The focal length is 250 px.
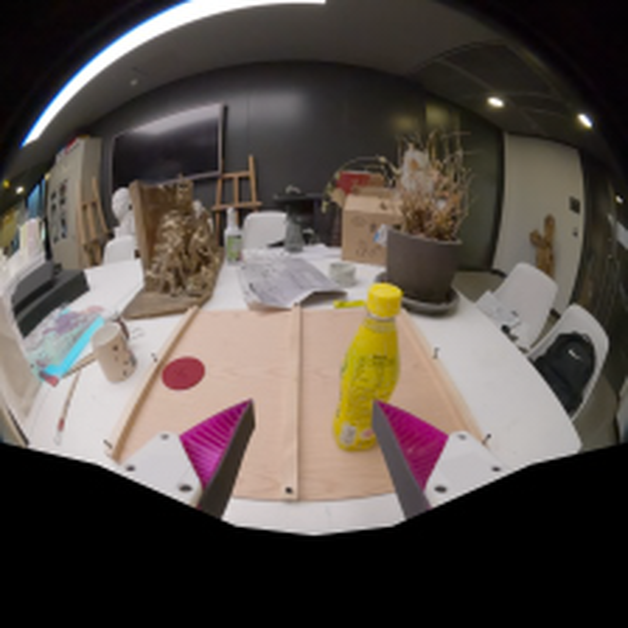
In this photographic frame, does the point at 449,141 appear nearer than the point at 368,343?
No

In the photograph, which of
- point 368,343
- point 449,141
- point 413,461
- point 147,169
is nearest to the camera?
point 413,461

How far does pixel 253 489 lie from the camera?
23.8 centimetres

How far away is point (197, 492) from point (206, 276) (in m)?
0.749

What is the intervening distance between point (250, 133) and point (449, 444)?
278.4 centimetres

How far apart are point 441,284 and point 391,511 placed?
1.866 ft

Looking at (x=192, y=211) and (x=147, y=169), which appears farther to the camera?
(x=147, y=169)

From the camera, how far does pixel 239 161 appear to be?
210.0cm

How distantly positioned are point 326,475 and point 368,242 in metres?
0.849

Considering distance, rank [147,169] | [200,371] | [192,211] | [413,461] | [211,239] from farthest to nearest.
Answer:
[147,169] > [211,239] > [192,211] > [200,371] > [413,461]

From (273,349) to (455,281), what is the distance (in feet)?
10.402

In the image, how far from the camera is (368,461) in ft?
0.911

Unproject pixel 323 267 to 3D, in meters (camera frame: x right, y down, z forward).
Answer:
(0.036, -0.174, 0.925)

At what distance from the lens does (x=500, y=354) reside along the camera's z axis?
464 millimetres

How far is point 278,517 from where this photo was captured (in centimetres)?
20.7

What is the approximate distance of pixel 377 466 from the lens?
0.882 ft

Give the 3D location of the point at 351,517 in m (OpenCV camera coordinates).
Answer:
(0.044, 0.240, 0.208)

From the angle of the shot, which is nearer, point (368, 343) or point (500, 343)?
point (368, 343)

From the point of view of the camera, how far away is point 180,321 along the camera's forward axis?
541 mm

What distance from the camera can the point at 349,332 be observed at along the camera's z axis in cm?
54.6

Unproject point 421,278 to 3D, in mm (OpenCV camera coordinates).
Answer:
(283, -90, 599)

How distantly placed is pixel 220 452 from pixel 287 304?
1.786 feet

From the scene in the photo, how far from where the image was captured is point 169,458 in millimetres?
76
